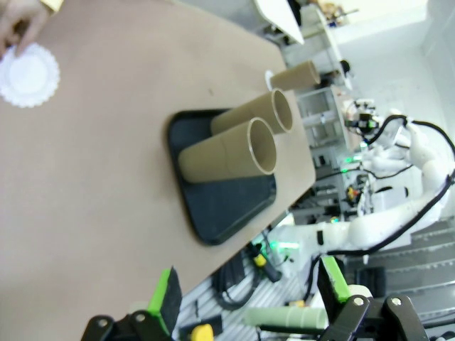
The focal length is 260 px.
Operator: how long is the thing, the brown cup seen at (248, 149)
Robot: ~0.166 metres
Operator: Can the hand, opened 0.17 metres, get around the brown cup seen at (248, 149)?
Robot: yes
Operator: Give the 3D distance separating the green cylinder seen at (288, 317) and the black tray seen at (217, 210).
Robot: ~0.416 metres
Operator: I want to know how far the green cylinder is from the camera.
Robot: ~0.651 metres
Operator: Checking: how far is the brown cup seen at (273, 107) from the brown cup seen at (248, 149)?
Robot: ~0.133 metres
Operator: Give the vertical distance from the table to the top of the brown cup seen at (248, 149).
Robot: ~0.158 metres
